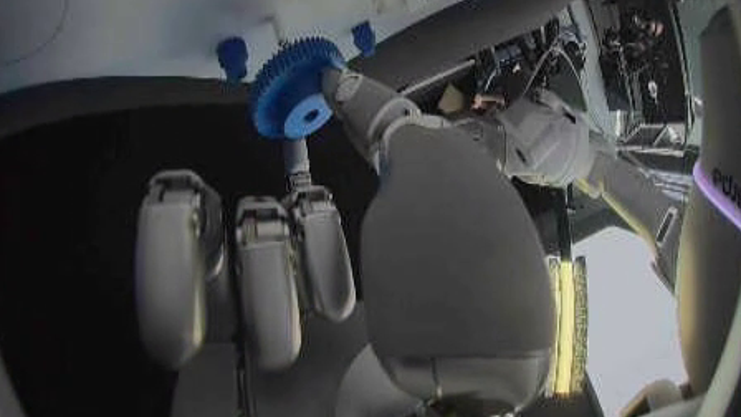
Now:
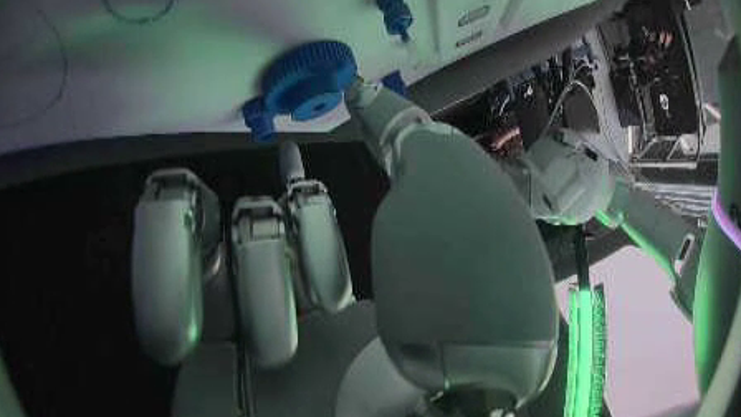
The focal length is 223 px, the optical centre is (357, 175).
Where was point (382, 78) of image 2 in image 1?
[353, 28]
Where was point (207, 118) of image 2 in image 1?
[186, 62]
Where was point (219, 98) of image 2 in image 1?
[196, 40]
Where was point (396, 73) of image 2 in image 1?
[365, 24]
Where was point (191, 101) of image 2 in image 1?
[171, 42]
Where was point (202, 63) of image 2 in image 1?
[181, 2]
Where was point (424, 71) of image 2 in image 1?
[394, 25]
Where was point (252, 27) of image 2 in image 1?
out of view
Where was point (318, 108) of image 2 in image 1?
moved
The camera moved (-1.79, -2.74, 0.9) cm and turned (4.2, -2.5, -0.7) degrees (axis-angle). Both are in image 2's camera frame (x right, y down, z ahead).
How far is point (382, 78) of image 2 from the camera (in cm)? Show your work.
In image 1: (353, 28)
Lens distortion: too large to triangulate
Depth by eye: about 20.2 cm
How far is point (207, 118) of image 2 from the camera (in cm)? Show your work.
In image 1: (186, 62)
Lens distortion: too large to triangulate
Depth by eye: about 12.6 cm
